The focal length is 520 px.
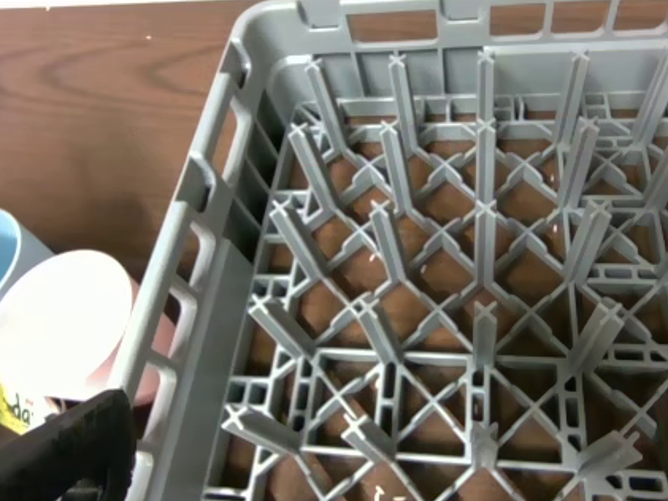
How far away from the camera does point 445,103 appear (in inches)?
15.05

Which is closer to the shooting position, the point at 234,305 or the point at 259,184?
the point at 234,305

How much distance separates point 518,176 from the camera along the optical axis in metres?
0.34

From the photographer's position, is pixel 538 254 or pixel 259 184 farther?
pixel 259 184

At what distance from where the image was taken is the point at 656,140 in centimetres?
32.9

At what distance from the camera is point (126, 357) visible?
0.792 feet

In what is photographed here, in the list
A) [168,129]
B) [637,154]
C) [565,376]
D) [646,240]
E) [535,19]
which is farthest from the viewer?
[168,129]

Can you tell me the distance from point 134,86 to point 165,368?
32.9 centimetres

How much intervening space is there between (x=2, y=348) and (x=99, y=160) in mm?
223

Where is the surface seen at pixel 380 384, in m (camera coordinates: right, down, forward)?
(0.027, 0.075, 0.290)

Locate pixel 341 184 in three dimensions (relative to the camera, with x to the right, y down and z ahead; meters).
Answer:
(0.007, -0.048, 0.375)

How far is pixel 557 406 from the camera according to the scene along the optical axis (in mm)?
262

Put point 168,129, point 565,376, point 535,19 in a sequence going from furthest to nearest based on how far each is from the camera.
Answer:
point 168,129
point 535,19
point 565,376

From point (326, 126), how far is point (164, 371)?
0.651 ft

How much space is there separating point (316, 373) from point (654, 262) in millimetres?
210

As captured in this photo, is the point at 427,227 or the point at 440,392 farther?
the point at 427,227

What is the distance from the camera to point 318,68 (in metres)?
0.35

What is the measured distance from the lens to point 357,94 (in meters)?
0.40

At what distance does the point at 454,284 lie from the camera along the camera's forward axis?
1.041ft

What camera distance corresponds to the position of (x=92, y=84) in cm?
51.4

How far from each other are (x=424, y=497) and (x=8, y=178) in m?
0.43

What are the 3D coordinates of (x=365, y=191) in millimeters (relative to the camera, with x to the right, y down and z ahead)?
(23, -42, 365)

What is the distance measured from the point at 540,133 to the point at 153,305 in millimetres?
271
